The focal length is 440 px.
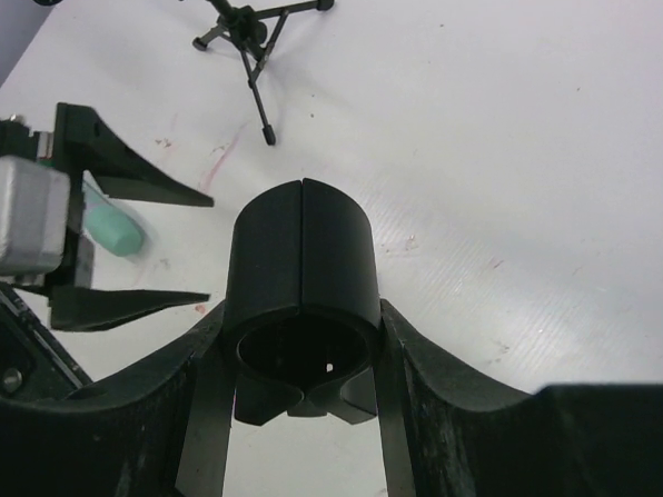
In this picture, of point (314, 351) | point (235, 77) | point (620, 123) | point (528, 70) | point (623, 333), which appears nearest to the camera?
point (314, 351)

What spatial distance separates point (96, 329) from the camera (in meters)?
0.25

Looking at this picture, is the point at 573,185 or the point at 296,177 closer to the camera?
the point at 573,185

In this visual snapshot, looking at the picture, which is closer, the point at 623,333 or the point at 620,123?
the point at 623,333

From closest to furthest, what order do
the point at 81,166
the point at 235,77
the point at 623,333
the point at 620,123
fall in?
the point at 81,166 → the point at 623,333 → the point at 620,123 → the point at 235,77

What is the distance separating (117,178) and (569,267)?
377 millimetres

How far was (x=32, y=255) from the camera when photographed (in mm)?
175

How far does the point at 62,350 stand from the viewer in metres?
0.54

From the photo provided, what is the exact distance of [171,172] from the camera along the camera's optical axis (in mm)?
530

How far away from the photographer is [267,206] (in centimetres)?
10.9

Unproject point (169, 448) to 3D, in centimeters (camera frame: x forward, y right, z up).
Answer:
(7.6, -2.8, -3.5)

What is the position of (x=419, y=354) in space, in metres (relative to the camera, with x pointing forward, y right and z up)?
(0.094, 0.019, -0.023)

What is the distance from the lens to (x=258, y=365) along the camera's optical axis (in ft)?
0.40

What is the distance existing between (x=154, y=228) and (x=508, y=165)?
1.327ft

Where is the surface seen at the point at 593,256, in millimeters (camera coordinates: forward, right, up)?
(393, 236, -7)

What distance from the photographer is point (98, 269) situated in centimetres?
54.0

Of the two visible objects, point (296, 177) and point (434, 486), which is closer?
point (434, 486)

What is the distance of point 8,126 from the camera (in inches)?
8.34

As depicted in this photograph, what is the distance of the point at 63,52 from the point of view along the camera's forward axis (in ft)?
2.01

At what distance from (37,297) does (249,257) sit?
0.59 meters

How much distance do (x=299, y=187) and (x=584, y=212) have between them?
377 mm

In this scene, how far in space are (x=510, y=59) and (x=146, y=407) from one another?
0.48 m

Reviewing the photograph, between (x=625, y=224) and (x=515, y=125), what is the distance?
13.5cm
